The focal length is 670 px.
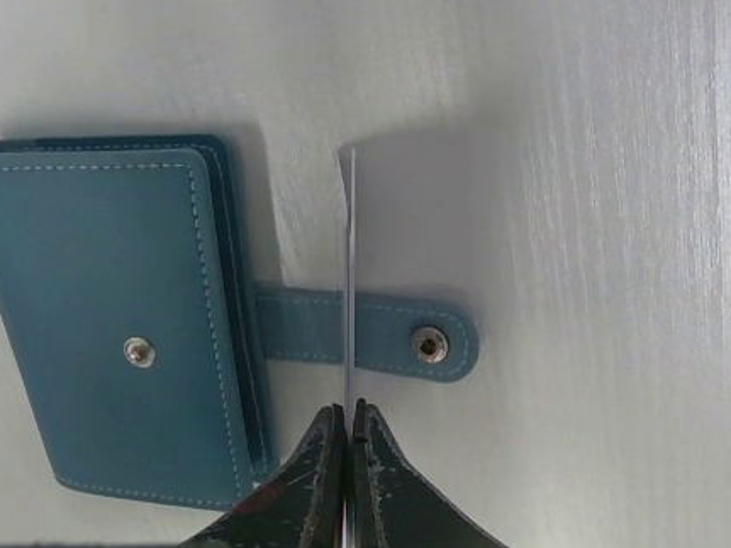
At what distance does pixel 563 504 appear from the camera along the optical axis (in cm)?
17.6

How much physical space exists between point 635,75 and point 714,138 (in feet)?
0.067

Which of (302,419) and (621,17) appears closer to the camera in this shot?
(621,17)

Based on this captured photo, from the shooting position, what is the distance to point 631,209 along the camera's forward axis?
143 millimetres

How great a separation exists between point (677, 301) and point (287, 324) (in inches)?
3.77

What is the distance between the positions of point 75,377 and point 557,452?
13.4cm

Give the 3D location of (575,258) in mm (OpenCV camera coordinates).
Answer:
(47, -3, 150)

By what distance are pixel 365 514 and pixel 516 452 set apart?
0.099m

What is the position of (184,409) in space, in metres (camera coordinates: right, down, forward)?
(-0.049, 0.037, 0.177)

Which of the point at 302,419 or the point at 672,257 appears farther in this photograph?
the point at 302,419

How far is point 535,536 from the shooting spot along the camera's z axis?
182 millimetres

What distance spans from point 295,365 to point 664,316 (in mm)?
94

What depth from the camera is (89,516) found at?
0.236 meters

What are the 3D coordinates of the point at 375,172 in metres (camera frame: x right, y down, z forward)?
(0.002, -0.023, 0.157)

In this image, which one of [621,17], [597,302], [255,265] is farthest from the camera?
[255,265]

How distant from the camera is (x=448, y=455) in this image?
18.0 centimetres

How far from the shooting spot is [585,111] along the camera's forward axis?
13.9 cm

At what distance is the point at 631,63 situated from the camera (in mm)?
134

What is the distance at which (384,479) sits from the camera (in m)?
0.096

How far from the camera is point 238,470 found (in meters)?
0.181

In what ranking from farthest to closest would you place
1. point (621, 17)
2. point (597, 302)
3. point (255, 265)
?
point (255, 265), point (597, 302), point (621, 17)
